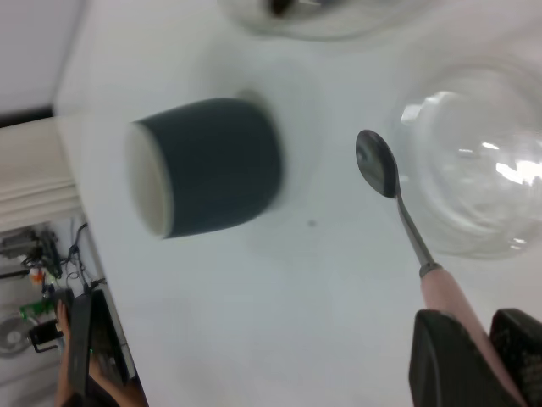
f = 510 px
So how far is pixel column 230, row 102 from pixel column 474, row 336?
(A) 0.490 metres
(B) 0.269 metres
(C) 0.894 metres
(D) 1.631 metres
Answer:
B
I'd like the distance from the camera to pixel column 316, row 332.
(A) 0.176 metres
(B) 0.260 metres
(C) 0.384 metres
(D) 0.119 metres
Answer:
C
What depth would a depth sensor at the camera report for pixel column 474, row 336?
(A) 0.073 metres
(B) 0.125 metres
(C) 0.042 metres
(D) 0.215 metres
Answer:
B
